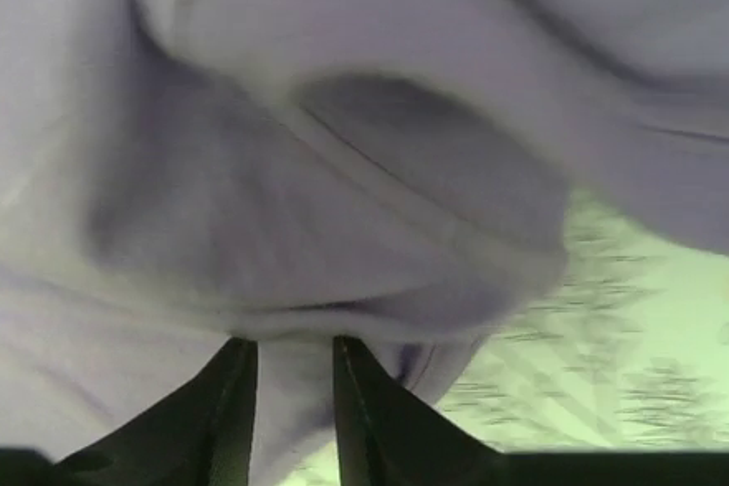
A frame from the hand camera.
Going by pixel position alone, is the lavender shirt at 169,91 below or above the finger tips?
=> above
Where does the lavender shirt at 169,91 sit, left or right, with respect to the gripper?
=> left
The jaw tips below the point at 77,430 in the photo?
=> no
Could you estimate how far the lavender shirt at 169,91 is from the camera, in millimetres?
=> about 103 mm
